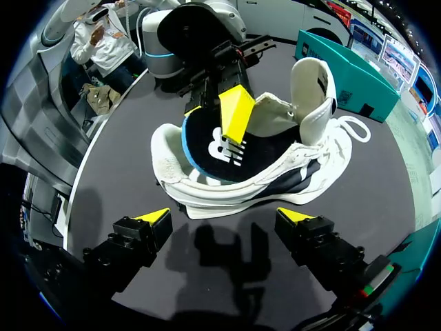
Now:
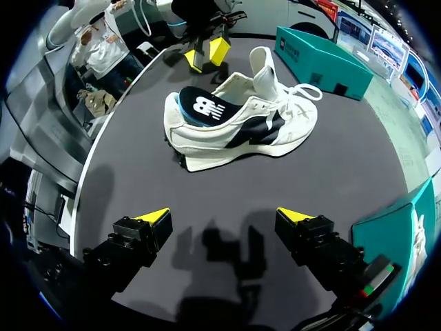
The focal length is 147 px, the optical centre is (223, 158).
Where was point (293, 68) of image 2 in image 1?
hidden
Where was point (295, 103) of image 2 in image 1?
[334, 139]
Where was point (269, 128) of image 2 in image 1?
[302, 179]
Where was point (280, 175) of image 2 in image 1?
hidden
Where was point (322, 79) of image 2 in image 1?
[351, 98]
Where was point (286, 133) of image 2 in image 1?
[319, 180]
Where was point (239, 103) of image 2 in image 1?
[265, 133]
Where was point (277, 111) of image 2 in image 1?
[317, 157]
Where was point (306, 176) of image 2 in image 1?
hidden
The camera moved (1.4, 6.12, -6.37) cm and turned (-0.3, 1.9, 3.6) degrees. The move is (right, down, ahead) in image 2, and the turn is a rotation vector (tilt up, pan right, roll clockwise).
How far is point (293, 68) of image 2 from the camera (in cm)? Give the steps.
Match in image 1: hidden, so can't triangulate
Depth ≈ 40.4 cm
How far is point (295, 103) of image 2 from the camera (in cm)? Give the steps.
Match in image 1: (334, 139)
Lens distortion: too large to triangulate
Depth ≈ 22.2 cm
